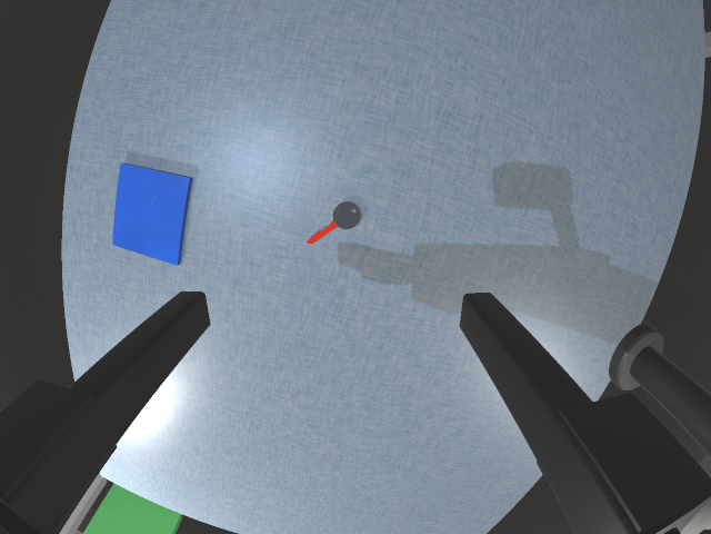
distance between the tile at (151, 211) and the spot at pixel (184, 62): 0.139 metres.
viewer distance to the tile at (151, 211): 0.266 metres.
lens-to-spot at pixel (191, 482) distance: 0.382 metres.
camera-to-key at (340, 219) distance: 0.272 metres.
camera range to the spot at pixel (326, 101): 0.247 metres.
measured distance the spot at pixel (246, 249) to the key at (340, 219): 0.087 metres.
